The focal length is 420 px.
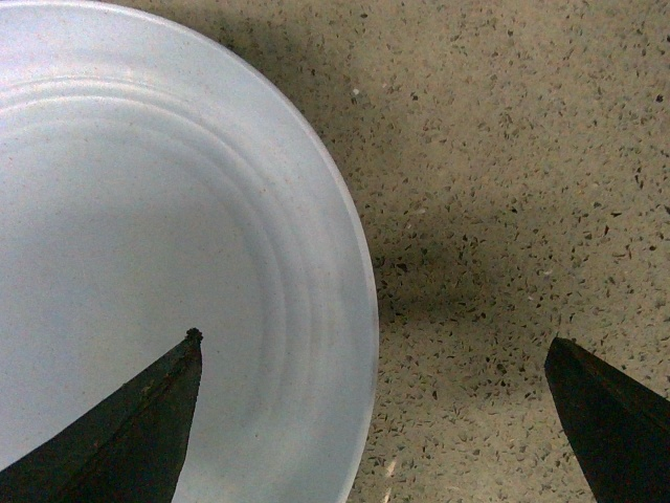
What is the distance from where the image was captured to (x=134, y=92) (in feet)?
0.47

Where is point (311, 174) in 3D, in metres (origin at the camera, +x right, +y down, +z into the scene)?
(-0.007, -0.026, 0.130)

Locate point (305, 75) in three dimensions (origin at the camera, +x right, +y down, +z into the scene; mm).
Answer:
(-12, -71, 164)

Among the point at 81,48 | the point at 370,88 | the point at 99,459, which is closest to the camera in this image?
the point at 99,459

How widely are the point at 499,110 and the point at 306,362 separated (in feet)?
0.39

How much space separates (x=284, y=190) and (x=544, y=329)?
104 millimetres

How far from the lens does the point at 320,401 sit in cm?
12.6

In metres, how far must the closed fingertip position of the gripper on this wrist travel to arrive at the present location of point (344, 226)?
0.04

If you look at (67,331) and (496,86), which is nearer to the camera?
(67,331)

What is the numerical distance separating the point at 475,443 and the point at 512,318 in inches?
1.78

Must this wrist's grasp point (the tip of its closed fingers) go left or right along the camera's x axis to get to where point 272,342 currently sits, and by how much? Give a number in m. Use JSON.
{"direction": "left", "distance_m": 0.029}

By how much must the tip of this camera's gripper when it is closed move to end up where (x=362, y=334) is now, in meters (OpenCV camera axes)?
(0.000, 0.000, 0.021)

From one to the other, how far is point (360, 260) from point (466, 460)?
0.08 metres

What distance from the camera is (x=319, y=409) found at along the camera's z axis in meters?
0.13

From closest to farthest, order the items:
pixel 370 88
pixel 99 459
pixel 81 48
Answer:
pixel 99 459, pixel 81 48, pixel 370 88

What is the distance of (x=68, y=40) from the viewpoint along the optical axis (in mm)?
134

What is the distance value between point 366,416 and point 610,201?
0.400 ft

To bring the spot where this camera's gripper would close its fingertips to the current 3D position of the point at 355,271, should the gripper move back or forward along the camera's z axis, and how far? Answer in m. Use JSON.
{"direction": "forward", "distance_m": 0.025}

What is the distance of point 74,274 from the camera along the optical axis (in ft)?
0.46

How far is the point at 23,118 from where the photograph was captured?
14.5 cm

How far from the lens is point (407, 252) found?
0.499 ft

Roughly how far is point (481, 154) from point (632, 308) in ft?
0.26

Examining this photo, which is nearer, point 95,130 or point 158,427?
point 158,427

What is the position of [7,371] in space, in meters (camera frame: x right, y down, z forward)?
(-0.108, 0.038, 0.135)

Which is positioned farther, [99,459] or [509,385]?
[509,385]

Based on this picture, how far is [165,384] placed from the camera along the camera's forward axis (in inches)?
3.18

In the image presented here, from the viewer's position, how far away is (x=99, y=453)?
0.06 metres
